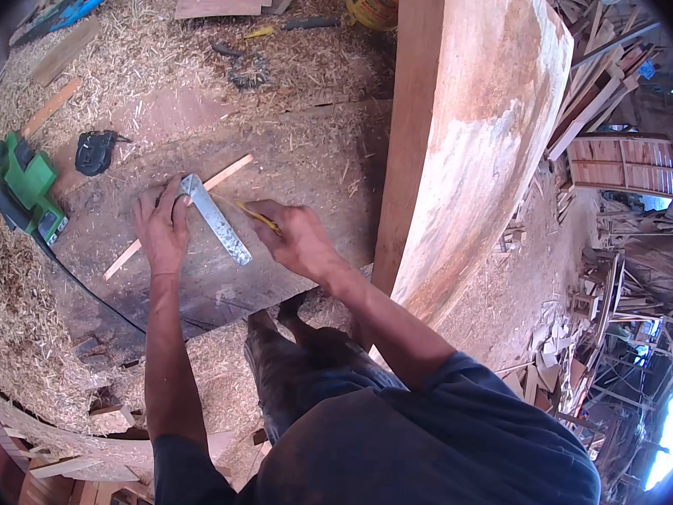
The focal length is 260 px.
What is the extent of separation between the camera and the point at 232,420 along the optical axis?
1.21m

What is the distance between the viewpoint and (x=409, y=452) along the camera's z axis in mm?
209

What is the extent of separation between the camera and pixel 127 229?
14.43 inches

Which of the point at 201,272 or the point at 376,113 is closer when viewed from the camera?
the point at 201,272

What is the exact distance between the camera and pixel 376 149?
53.0 cm

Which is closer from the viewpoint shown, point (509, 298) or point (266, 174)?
point (266, 174)

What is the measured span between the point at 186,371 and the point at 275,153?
40.1cm

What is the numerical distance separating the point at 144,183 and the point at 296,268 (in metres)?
0.33

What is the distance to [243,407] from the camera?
1.25 m

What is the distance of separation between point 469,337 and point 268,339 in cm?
176.5

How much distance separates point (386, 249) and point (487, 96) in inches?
13.24

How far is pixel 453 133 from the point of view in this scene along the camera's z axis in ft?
0.99

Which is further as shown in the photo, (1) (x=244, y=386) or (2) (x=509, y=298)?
(2) (x=509, y=298)

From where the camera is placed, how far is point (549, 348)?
2436 millimetres

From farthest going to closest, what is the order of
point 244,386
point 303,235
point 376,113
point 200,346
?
point 244,386 > point 200,346 > point 376,113 > point 303,235

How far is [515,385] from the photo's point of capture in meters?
2.18

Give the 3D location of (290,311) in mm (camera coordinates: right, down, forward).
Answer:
(-228, 292, 1270)

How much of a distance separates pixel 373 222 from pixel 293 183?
192 mm

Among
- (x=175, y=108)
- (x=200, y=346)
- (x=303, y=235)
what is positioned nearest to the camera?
(x=303, y=235)

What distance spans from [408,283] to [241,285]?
1.127 feet

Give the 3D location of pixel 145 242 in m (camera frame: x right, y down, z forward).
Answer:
(-0.300, -0.017, 0.334)

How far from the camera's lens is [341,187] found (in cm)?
51.7

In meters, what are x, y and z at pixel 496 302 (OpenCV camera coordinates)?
(1.383, 0.426, 1.942)
